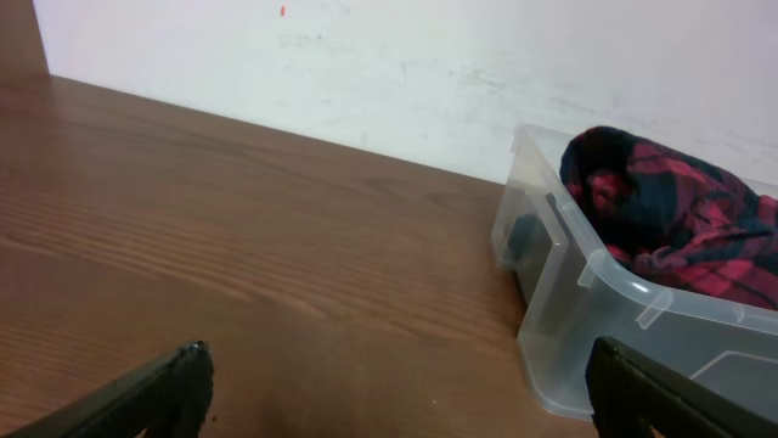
**Along the gripper's forward direction, how far do the fingertips have left to the dark cloth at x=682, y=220?
A: 5.6 inches
B: 9.6 inches**
A

**What is the lateral distance, with direction, from the gripper tips to the dark cloth?
A: 6.9 inches right
B: 6.9 inches left**
A

